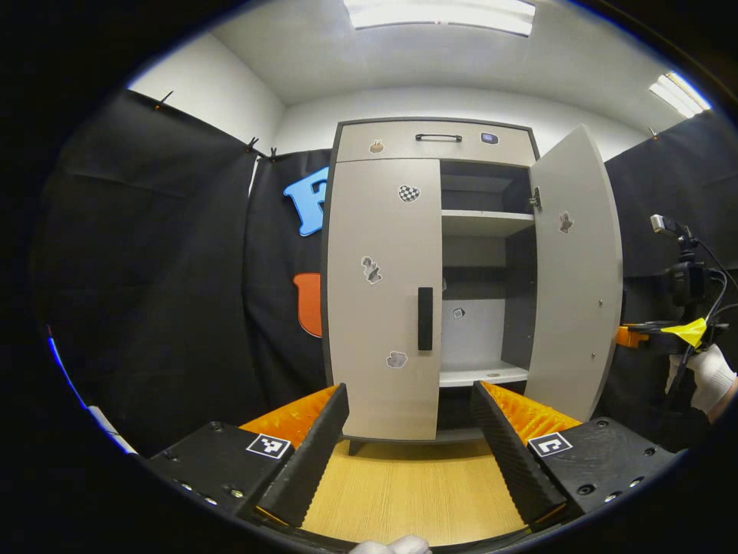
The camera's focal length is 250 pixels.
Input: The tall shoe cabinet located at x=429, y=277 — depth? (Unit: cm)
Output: about 50.2 centimeters
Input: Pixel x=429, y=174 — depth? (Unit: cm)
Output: about 50.7 centimeters
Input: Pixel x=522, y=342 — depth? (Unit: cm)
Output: about 56.6 centimeters
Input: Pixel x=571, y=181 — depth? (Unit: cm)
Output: about 29.1 centimeters
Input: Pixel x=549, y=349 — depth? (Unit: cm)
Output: about 38.3 centimeters
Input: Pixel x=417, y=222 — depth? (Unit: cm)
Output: about 50.8 centimeters
